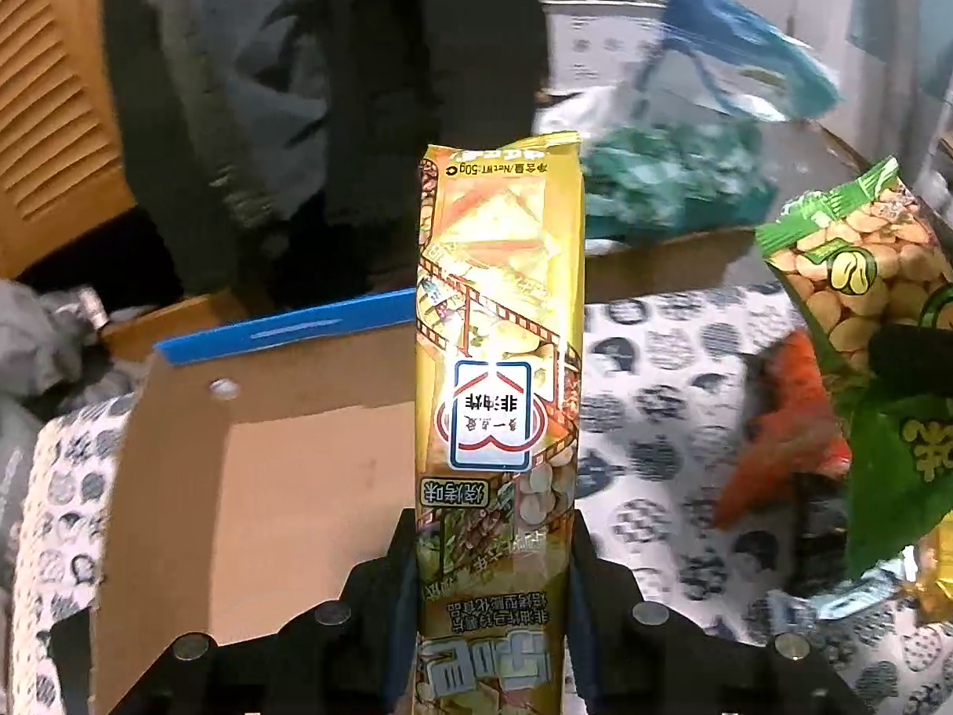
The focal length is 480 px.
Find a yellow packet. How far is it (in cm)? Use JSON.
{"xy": [500, 281], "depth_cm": 10.8}
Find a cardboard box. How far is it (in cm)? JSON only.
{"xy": [265, 458], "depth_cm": 34.8}
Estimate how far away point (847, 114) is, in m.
1.139
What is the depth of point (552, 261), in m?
0.108
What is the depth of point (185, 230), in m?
0.499
